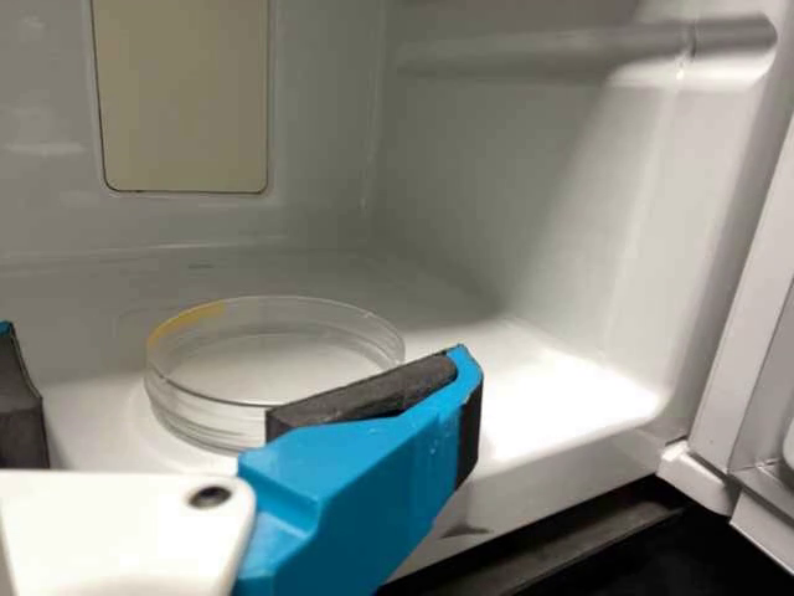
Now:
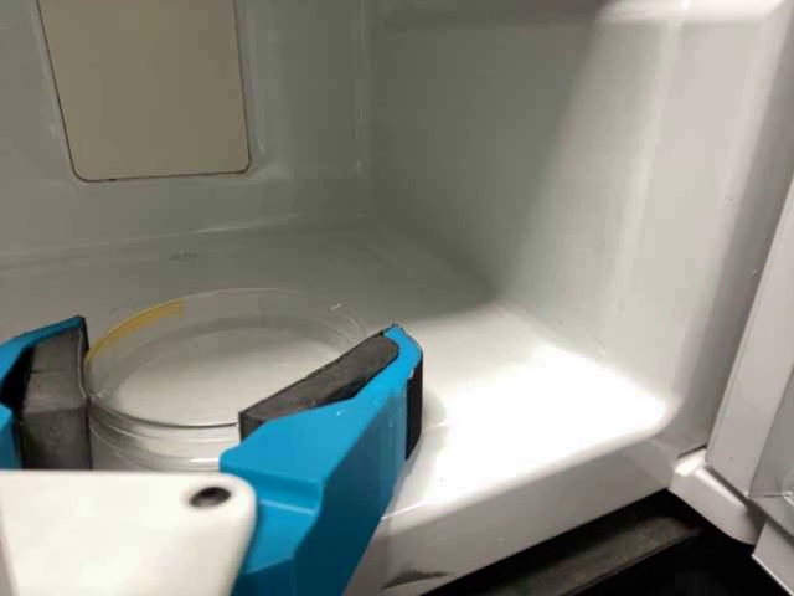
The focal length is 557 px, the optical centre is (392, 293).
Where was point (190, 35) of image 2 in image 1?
[226, 66]
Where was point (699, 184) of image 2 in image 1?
[689, 215]
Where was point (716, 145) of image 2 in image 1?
[704, 185]
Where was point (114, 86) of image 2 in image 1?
[153, 105]
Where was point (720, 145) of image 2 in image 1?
[707, 185]
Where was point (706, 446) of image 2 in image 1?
[688, 436]
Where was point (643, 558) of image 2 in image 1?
[638, 529]
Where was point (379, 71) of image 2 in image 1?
[388, 112]
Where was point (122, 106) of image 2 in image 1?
[158, 123]
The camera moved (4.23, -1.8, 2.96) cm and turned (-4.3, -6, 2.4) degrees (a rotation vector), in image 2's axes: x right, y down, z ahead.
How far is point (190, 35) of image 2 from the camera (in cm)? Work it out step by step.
In image 1: (226, 66)
Lens distortion: small
With the camera's turn undone = (226, 66) rotated by (4.3, 6, -2.4) degrees = (273, 29)
Disparity in x = 273 − 190 = 83 px
Pixels from centre = 273 − 392 = -119 px
Depth = (focal length × move right − pixels from centre × move ahead) ÷ disparity = (557 × 4.23 − (-119) × 2.96) ÷ 83 = (2356.11 − (-352.24)) ÷ 83 = 2708.35 ÷ 83 = 32.6 cm
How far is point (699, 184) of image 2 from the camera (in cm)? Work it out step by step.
In image 1: (689, 215)
Lens distortion: small
With the camera's turn undone = (689, 215) rotated by (4.3, 6, -2.4) degrees = (769, 150)
Disparity in x = 769 − 699 = 70 px
Pixels from centre = 769 − 392 = 377 px
Depth = (focal length × move right − pixels from centre × move ahead) ÷ disparity = (557 × 4.23 − 377 × 2.96) ÷ 70 = (2356.11 − 1115.92) ÷ 70 = 1240.19 ÷ 70 = 17.7 cm
